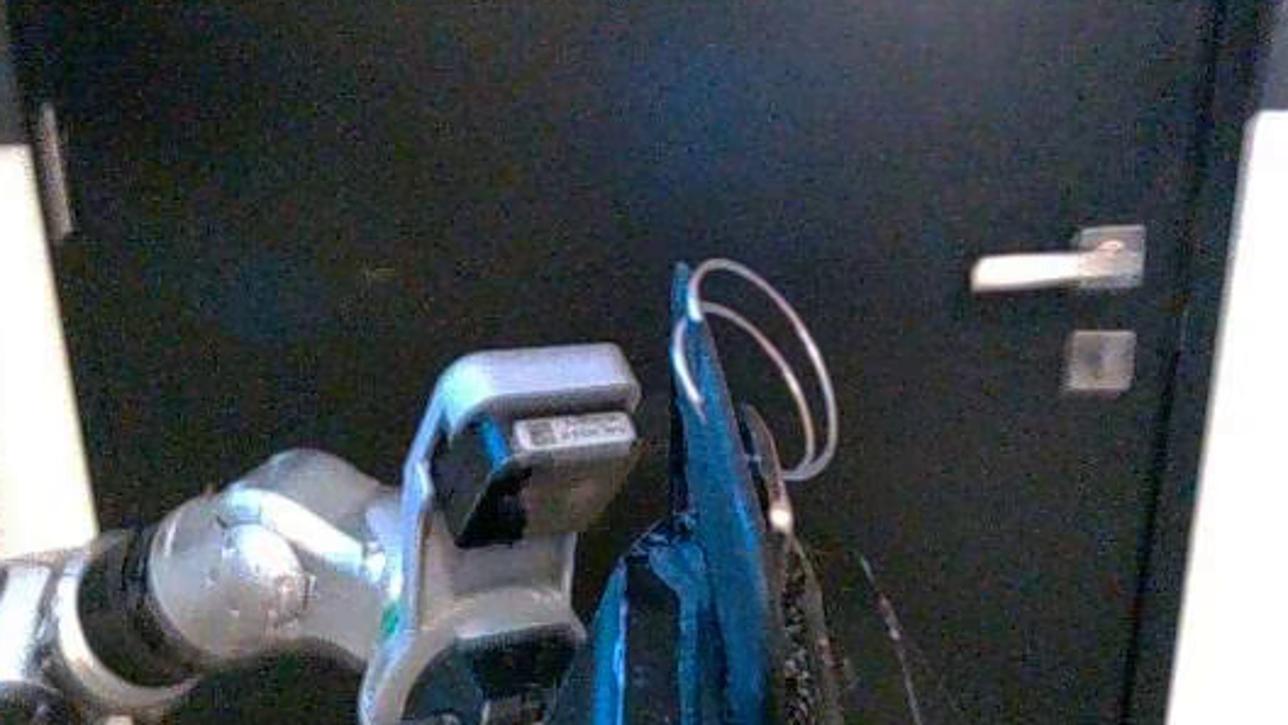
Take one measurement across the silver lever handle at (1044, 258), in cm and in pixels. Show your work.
True span: about 13.3 cm
Opposite edges: (978, 260), (1142, 256)
Apparent span = sqrt((1142 - 978)^2 + (260 - 256)^2) = 164 px
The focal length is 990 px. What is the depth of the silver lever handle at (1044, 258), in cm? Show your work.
Distance from the camera = focal length * true span / apparent span = 990 * 13.3 / 164 = 80.3 cm
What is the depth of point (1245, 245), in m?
0.798
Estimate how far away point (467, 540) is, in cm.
21.9
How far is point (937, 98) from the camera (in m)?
0.828
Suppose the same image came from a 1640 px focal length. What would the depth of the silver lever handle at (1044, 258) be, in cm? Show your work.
Distance from the camera = focal length * true span / apparent span = 1640 * 13.3 / 164 = 133.0 cm
